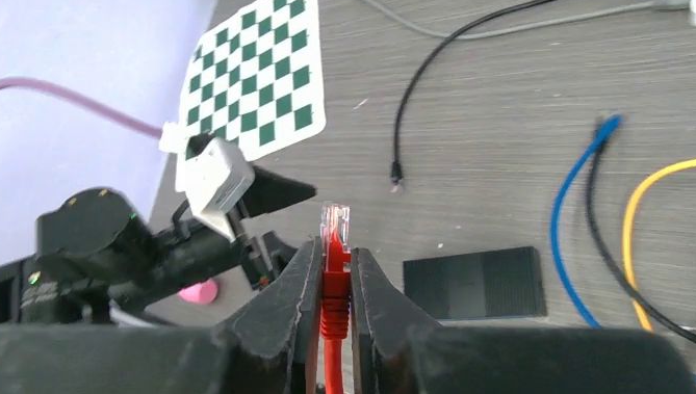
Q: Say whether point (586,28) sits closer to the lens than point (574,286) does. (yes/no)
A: No
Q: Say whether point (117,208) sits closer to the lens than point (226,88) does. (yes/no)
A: Yes
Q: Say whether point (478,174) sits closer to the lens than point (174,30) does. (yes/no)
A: Yes
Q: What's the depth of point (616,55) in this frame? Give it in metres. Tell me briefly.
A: Point (616,55) has a depth from the camera of 0.46 m.
